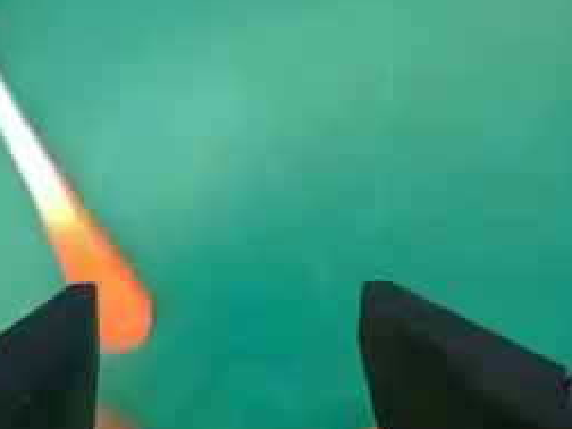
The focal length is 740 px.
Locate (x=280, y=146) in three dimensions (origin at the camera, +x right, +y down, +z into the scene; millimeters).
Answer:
(-3, -25, 273)

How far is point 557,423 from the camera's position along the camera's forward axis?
2.77 inches

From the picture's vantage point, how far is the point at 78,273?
0.260m

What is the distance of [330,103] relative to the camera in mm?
276

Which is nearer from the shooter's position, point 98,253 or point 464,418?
point 464,418

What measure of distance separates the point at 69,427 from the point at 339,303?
0.638 ft

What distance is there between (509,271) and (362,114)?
0.077m

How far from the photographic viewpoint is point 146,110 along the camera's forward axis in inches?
10.56

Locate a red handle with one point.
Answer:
(98, 266)

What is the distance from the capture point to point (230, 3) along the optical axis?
0.273m

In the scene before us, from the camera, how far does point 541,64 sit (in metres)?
0.285

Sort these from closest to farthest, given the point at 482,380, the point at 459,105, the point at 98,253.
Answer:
the point at 482,380
the point at 98,253
the point at 459,105

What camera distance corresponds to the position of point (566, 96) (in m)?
0.285

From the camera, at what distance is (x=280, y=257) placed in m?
0.272

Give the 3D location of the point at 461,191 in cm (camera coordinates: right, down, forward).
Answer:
(6.2, -0.9, 28.0)

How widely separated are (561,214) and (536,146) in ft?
0.085

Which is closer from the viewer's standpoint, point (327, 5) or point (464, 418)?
point (464, 418)

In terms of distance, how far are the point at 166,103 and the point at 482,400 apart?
8.29 inches
